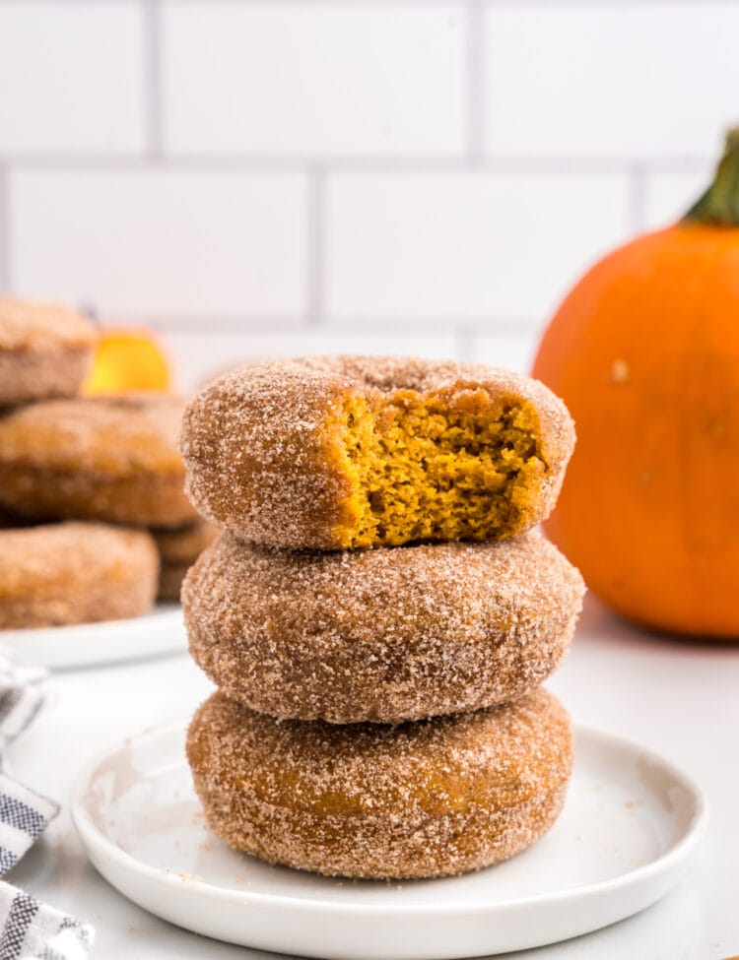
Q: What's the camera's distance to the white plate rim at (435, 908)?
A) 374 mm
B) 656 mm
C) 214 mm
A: A) 374 mm
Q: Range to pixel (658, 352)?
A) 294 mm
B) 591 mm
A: B) 591 mm
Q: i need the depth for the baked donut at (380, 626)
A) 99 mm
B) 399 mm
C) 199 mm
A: B) 399 mm
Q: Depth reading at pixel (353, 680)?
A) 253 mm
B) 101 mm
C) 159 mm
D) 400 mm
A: D) 400 mm
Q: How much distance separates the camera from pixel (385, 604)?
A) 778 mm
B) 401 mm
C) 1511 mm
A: B) 401 mm
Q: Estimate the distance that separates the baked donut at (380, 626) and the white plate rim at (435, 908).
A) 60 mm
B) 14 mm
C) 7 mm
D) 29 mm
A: A) 60 mm
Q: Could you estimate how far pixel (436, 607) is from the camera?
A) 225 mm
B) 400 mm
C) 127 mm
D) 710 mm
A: B) 400 mm
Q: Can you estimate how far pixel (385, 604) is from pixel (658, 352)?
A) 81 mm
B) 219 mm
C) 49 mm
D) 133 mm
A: B) 219 mm
